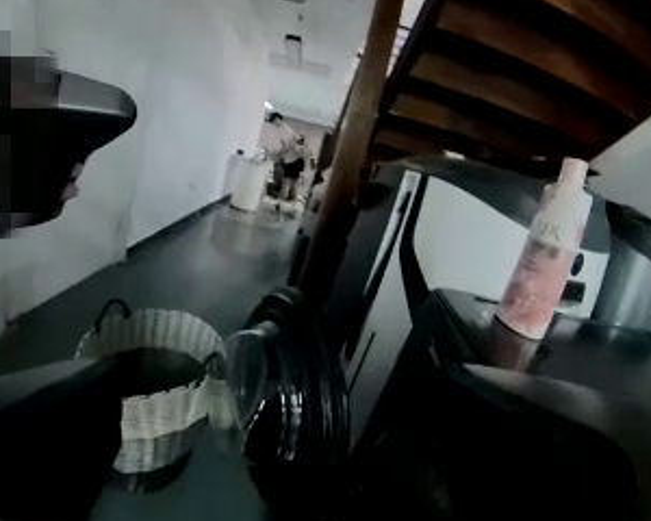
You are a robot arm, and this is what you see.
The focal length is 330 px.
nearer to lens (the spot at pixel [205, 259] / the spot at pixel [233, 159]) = The spot at pixel [205, 259]
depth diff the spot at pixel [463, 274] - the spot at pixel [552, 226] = 1.1 ft
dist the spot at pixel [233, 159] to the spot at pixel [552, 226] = 15.0 ft
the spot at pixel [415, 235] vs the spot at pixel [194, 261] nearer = The spot at pixel [415, 235]
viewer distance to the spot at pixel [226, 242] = 10.0 ft
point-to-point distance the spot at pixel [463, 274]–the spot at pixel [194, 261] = 7.0 ft
